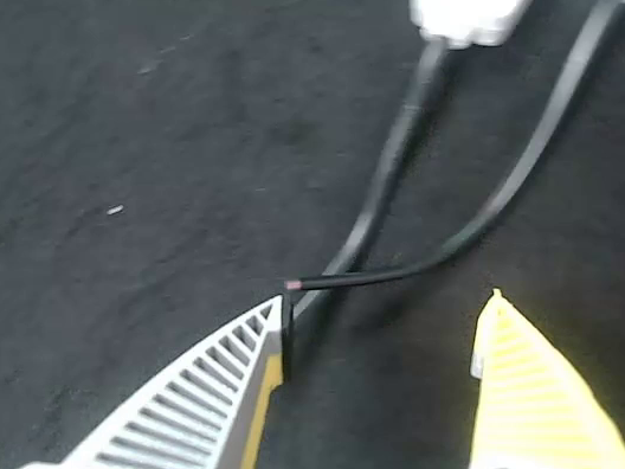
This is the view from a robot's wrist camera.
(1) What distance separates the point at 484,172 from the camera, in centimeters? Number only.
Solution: 15.5
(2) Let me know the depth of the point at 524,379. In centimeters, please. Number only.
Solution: 9.9
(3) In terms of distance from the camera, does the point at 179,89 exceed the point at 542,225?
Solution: yep
